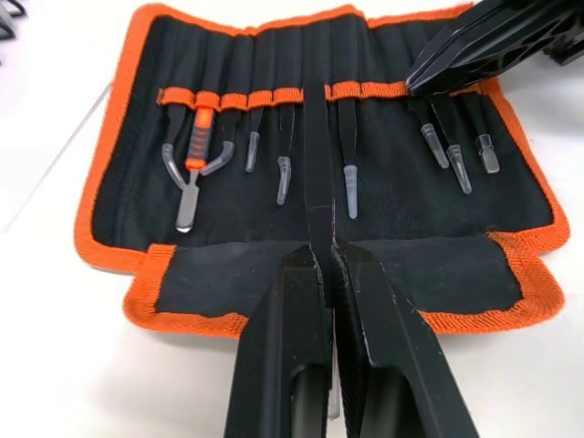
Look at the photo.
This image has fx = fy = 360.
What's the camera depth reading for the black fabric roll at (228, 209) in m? around 0.165 metres
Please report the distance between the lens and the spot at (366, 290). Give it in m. around 0.071 metres
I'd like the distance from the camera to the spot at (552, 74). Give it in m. around 0.194 metres
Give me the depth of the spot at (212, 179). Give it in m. around 0.173 metres
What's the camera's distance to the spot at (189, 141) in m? around 0.185 metres
